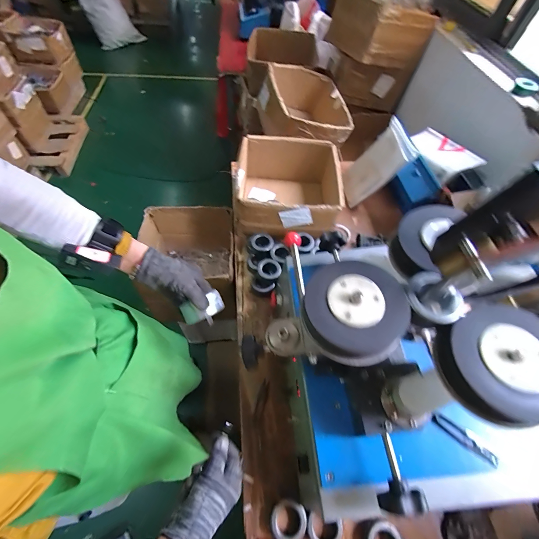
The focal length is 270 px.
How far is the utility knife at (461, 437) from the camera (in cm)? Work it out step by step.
Edges: (433, 414), (498, 464)
Real size across the view: about 13.6 cm
Size in the image = sqrt((498 - 433)^2 + (464 - 414)^2) = 82 px
Depth = focal length * real size / size in the image = 270 * 13.6 / 82 = 44.8 cm
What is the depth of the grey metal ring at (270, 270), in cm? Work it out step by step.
Edges: (256, 269), (281, 269)
Real size across the view: about 7.4 cm
Size in the image = 281 - 256 = 25 px
Depth = focal length * real size / size in the image = 270 * 7.4 / 25 = 79.9 cm
